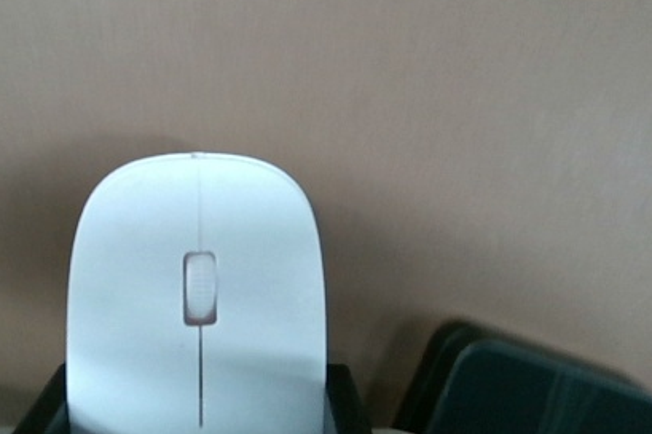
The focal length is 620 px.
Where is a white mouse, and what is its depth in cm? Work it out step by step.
Location: (195, 321)
Edges: (67, 345), (326, 345)
Apparent size = 326 - 67 = 259 px
Actual size: about 5.6 cm
Depth = focal length * actual size / apparent size = 620 * 5.6 / 259 = 13.4 cm
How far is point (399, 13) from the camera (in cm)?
16.3
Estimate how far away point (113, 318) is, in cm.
13.1
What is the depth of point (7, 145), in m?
0.157
